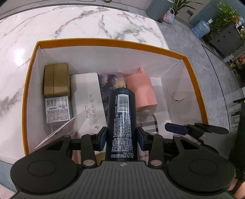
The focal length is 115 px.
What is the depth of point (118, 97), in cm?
15.7
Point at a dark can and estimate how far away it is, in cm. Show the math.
Position in the image: (121, 122)
Opposite edges: (107, 124), (136, 124)
Apparent span = 136 - 107 = 29 px
Real span ≈ 3.6 cm
Depth = focal length * real span / apparent span = 115 * 3.6 / 29 = 14.3 cm
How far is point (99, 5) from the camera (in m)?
0.994
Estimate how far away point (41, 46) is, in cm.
11.8
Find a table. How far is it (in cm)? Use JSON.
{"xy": [76, 23], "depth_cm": 28.4}
